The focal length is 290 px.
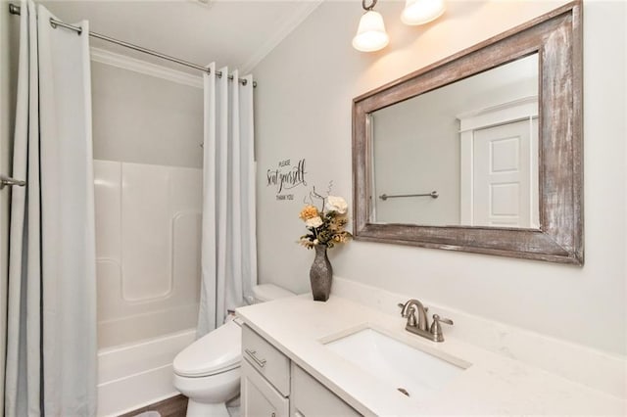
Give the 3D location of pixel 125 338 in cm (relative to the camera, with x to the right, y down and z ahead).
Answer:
(-135, 93, 208)

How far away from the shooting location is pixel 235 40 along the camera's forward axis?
197cm

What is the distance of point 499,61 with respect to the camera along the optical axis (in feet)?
2.89

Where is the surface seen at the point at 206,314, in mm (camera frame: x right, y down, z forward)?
(-734, 727, 1980)

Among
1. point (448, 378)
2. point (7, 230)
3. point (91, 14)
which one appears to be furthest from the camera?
point (91, 14)

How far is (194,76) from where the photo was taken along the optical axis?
241cm

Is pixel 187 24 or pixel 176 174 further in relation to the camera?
pixel 176 174

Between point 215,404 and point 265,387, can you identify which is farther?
point 215,404

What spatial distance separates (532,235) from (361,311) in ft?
2.27

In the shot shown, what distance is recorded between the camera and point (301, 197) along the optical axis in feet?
5.69

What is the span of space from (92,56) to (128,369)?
7.04ft

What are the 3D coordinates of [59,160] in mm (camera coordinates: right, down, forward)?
(-1405, -268, 1600)

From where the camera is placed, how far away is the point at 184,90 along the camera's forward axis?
94.6 inches

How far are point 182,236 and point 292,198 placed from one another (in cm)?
109

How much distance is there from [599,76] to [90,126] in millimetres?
2220

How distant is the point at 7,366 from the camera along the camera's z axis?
4.64 feet

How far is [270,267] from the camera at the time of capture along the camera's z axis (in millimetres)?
2043

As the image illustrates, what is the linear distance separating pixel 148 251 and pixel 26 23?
4.82ft

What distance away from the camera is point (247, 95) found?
2.17 meters

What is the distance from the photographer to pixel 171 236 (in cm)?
228

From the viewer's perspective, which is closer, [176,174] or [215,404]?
[215,404]

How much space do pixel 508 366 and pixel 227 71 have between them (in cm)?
228

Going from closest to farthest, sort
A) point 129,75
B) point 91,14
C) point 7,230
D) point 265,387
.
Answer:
point 265,387, point 7,230, point 91,14, point 129,75
